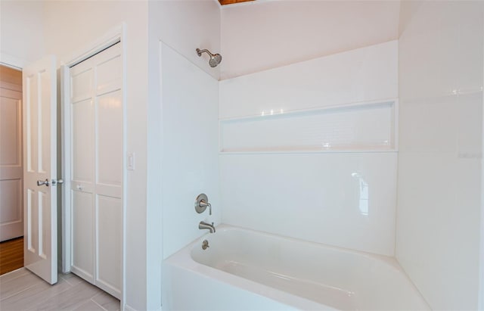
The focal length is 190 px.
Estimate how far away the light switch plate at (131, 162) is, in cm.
125.9
